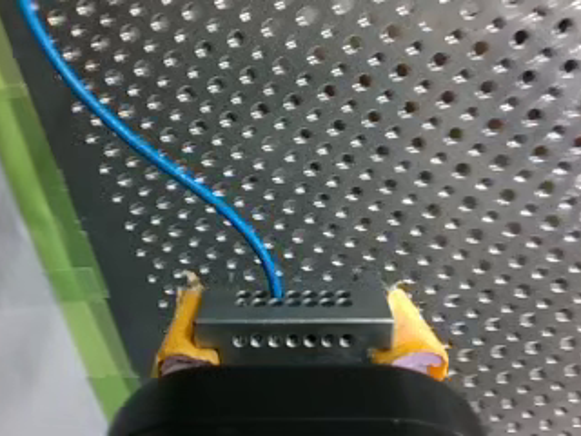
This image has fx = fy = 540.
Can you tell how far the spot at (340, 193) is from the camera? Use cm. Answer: 32.4 cm.
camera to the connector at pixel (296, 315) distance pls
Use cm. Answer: 11.3 cm.
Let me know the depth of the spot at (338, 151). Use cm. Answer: 31.4 cm.
